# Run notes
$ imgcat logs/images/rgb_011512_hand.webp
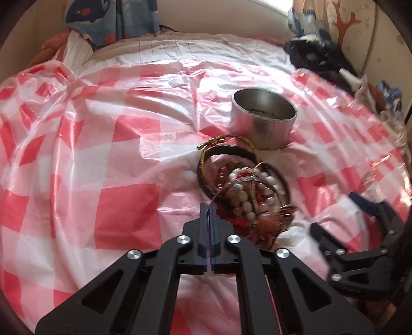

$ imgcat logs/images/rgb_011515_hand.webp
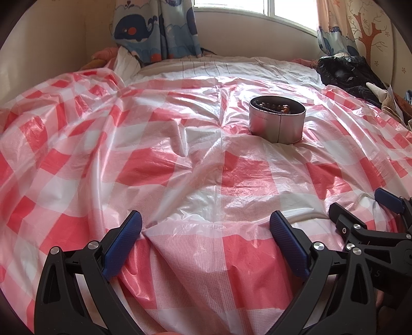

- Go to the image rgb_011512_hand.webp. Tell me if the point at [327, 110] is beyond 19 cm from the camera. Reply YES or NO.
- YES
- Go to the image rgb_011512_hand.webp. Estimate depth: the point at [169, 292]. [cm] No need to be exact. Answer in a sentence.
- The camera sees the point at [169, 292] at a depth of 5 cm.
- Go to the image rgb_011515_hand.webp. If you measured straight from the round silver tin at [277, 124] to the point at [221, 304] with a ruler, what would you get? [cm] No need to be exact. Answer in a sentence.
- Taking depth into account, the round silver tin at [277, 124] and the point at [221, 304] are 22 cm apart.
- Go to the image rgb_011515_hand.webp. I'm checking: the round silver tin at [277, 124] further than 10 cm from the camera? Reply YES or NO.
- YES
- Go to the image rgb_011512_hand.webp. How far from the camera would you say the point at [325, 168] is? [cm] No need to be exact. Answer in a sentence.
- The point at [325, 168] is at a depth of 19 cm.
